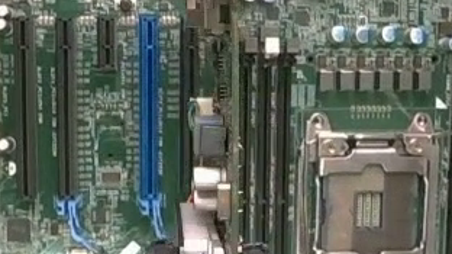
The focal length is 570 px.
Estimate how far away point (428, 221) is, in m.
0.30
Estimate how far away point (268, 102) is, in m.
0.29
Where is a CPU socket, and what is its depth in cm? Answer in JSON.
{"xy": [368, 185], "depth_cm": 29.6}
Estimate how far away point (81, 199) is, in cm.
28.9
